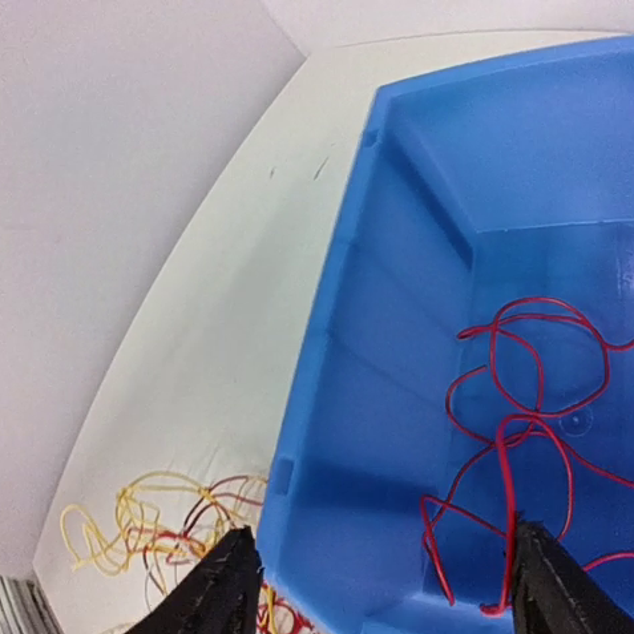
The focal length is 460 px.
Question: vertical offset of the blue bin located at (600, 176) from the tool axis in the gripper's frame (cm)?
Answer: up by 6.2

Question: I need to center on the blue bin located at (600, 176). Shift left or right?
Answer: right

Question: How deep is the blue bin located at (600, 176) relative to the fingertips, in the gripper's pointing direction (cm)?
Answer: 15.0

